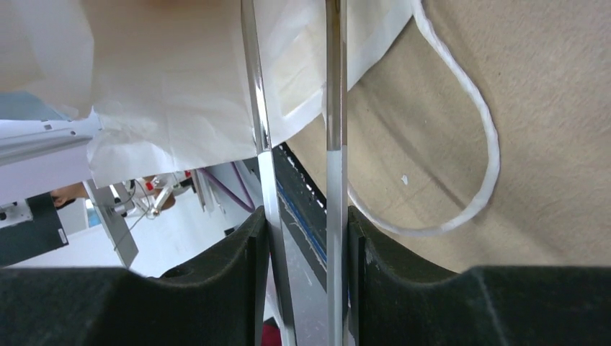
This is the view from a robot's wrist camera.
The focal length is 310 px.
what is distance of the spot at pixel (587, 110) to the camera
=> I'd say 9.3 centimeters.
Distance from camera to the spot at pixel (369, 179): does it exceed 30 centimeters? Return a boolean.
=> False
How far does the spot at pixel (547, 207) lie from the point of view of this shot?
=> I'd say 11.4 centimeters.
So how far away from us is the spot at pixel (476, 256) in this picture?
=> It's about 15.2 centimeters away.
